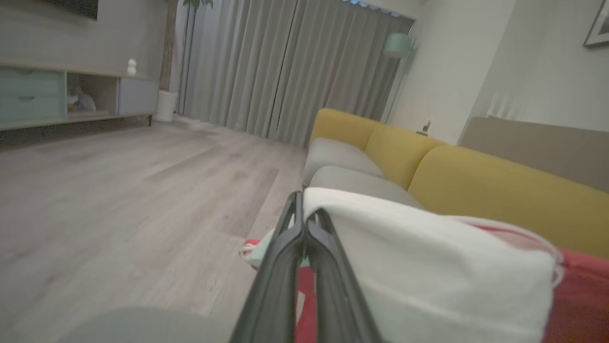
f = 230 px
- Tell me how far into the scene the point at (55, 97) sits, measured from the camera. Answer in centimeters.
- 139.1 centimeters
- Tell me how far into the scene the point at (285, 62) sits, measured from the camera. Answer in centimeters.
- 320.1 centimeters
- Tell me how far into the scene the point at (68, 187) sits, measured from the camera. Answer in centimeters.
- 110.1 centimeters
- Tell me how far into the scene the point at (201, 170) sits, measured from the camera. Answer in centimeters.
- 173.2 centimeters
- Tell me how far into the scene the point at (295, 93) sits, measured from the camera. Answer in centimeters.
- 333.5 centimeters
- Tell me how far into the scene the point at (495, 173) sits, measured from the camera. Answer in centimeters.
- 88.8 centimeters
